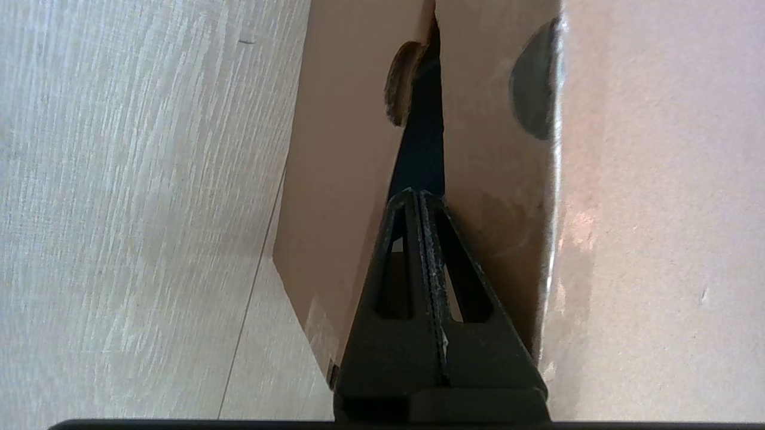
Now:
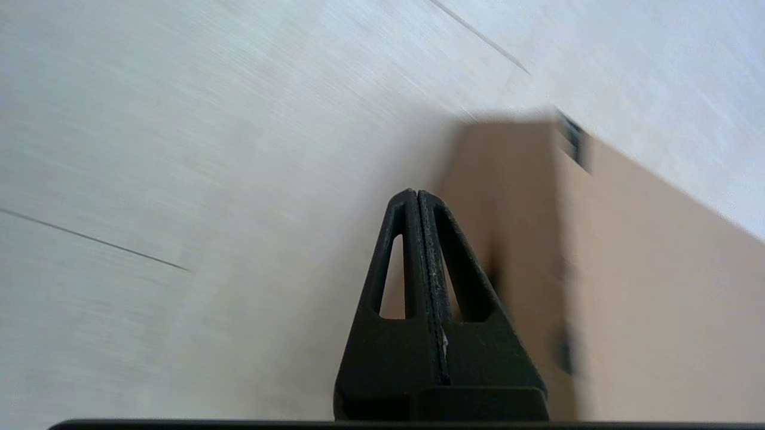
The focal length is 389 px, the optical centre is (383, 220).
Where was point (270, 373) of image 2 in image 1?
[67, 217]
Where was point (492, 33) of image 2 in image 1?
out of view
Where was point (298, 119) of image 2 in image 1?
out of view
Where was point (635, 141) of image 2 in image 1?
out of view
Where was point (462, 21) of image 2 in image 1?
out of view
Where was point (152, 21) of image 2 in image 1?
out of view
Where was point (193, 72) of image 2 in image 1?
out of view
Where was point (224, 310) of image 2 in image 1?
out of view
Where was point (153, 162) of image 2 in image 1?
out of view
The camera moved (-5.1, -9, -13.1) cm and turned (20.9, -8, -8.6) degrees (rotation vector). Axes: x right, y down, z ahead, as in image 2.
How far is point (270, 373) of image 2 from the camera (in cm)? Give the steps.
In image 1: (67, 217)
Lens distortion: small
With the camera's turn undone = (67, 217) rotated by (-20.9, 8, 8.6) degrees = (131, 315)
Parallax in x = 131 − 270 = -139 px
Pixels from centre = 131 − 383 = -252 px
Depth = (focal length × move right − pixels from centre × move ahead) / parallax = (389 × (-5.1) − (-252) × (-13.1)) / (-139) = (-1983.9 − 3301.2) / (-139) = -5285.1 / (-139) = 38.0 cm
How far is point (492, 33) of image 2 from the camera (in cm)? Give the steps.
In image 1: out of view, so can't triangulate
Depth ≈ 36.1 cm
